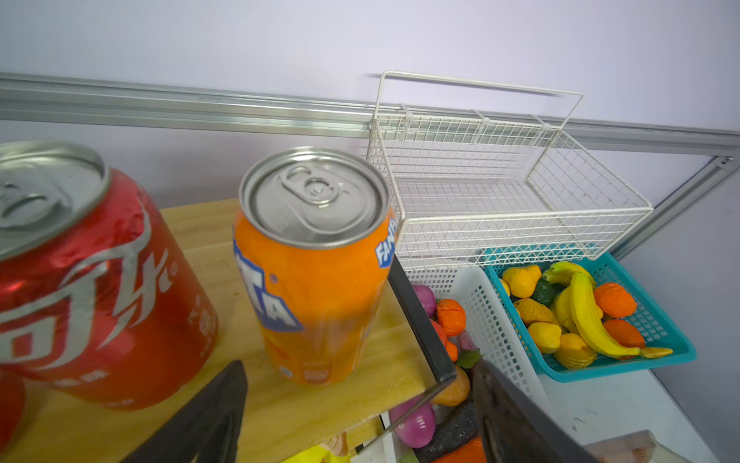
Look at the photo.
To reach the red can at pixel (91, 288), the orange can at pixel (316, 272) would have to move horizontally in the image, toward the left.
The vertical direction in the image that takes the gripper away from the orange can at pixel (316, 272) is down.
The vertical direction in the image that takes the gripper away from the red can at pixel (91, 288) is down.
